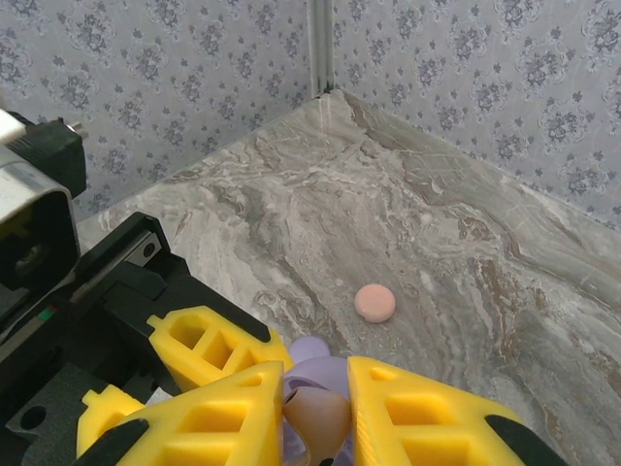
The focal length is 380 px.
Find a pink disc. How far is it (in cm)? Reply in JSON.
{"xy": [375, 303], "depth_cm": 45.8}
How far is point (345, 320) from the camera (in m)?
0.466
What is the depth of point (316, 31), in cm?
77.3
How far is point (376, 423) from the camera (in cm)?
6.1
